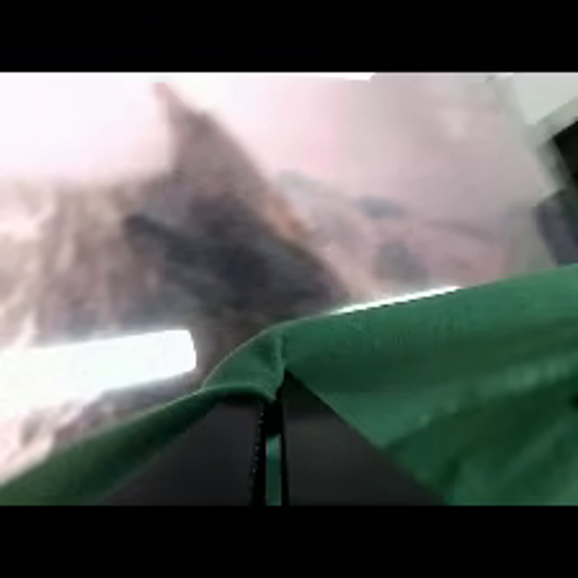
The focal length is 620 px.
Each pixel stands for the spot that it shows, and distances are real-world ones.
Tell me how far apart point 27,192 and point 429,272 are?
48.5cm

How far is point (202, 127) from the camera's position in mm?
651

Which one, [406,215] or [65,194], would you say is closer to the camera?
[65,194]

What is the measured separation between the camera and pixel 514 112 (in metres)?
1.10

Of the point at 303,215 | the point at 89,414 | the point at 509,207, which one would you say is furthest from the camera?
the point at 509,207

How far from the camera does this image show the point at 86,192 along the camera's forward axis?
1.793 ft

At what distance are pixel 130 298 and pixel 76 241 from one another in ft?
0.22

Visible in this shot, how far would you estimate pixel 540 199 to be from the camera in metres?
1.02

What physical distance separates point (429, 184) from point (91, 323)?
546 millimetres

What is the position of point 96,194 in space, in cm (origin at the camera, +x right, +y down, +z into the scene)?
(-15.3, -9.3, 55.1)

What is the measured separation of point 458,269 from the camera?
818 mm

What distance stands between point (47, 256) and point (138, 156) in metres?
0.14

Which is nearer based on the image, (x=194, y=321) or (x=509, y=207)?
(x=194, y=321)

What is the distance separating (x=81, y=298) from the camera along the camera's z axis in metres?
0.51

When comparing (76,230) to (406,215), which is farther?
(406,215)

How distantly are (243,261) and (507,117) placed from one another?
690 mm

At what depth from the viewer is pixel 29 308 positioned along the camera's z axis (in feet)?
1.57

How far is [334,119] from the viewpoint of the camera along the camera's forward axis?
793 mm

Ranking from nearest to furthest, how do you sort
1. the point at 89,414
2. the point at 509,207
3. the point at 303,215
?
the point at 89,414 → the point at 303,215 → the point at 509,207

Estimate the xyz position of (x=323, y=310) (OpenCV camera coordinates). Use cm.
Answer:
(5.6, 1.3, 64.1)

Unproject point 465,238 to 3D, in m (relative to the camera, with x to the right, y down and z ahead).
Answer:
(0.272, -0.083, 0.859)

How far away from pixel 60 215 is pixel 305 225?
27.1 cm

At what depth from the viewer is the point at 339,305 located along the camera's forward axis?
657mm
